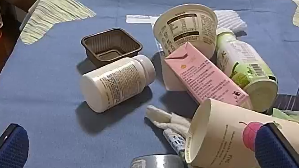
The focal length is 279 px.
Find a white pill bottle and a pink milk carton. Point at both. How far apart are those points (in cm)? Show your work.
White pill bottle: at (115, 84), depth ≈ 30.3 cm
Pink milk carton: at (203, 79), depth ≈ 28.4 cm
Difference in the image plane ≈ 9.3 cm
Depth difference = 30.3 - 28.4 = 1.9 cm
Total distance = √(difference in the image plane² + depth difference²) = √(9.3² + 1.9²) = 9.5 cm
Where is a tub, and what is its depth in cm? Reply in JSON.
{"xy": [185, 28], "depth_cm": 35.0}
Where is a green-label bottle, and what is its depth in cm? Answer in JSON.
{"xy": [246, 66], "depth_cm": 30.8}
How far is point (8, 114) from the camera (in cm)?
30.6
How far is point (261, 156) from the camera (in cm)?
10.2
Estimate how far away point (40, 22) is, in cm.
50.0
